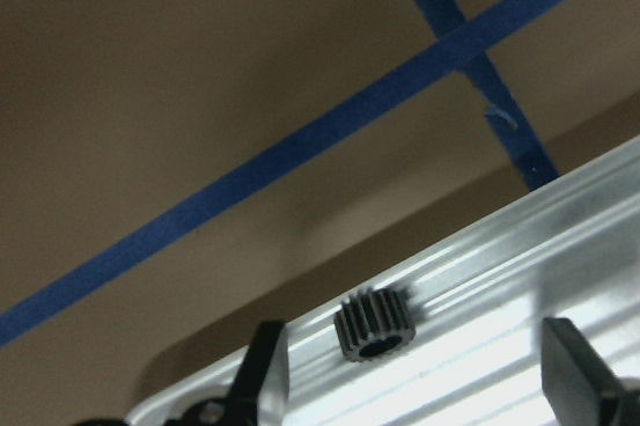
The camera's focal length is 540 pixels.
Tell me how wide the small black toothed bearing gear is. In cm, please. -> 2.0 centimetres.
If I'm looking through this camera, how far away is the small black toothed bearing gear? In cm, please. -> 14.7 centimetres.
